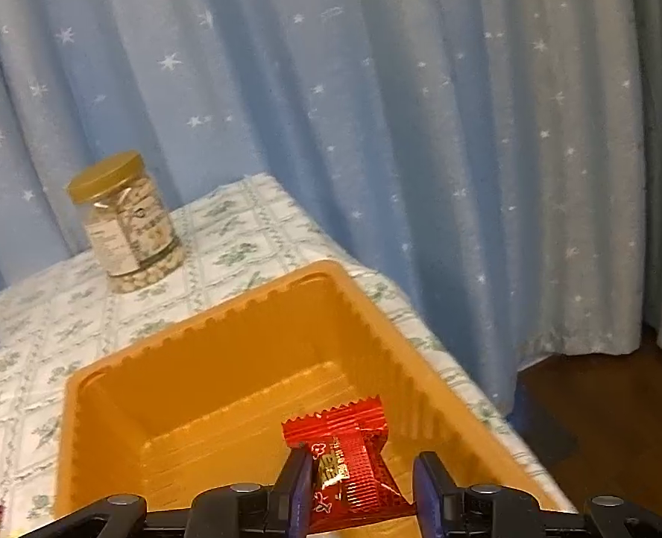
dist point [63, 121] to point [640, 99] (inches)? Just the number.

42.6

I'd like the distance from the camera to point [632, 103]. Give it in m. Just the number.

1.003

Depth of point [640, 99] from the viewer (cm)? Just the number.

100.3

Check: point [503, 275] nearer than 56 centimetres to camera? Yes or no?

no

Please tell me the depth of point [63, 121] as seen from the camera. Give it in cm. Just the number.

77.9

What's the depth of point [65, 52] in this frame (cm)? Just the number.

76.1

